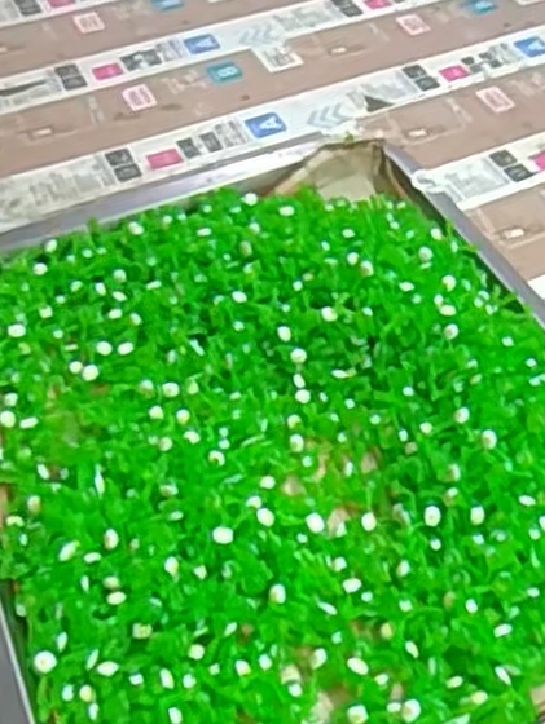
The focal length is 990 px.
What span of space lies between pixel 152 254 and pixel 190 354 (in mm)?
59

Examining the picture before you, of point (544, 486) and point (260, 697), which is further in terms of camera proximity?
point (544, 486)

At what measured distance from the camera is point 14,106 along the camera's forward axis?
587mm

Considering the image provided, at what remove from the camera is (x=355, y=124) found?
0.56 m

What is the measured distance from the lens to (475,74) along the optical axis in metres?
0.59

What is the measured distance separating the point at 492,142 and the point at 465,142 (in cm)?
1.6

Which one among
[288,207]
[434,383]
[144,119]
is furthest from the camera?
[144,119]

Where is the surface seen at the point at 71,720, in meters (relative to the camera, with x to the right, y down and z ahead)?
(-0.062, 0.112, 0.335)

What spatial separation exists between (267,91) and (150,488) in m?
0.30

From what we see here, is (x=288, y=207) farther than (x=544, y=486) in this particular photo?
Yes

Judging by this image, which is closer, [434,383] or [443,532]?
[443,532]

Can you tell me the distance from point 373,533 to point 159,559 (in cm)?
7.9

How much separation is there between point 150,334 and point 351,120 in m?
0.20

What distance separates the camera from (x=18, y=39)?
0.64 meters

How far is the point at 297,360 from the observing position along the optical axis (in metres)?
0.42

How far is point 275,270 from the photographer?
44.5 cm

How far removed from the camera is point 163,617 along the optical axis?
353 millimetres

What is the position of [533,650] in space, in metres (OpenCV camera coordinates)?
(0.089, 0.097, 0.343)

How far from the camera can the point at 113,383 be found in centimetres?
42.6

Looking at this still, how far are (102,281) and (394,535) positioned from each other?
0.18 m

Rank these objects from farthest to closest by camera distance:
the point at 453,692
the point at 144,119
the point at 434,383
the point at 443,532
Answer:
the point at 144,119
the point at 434,383
the point at 443,532
the point at 453,692

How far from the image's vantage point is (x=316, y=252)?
1.453 feet

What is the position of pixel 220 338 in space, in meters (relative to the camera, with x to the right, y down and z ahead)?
(-0.022, -0.011, 0.433)
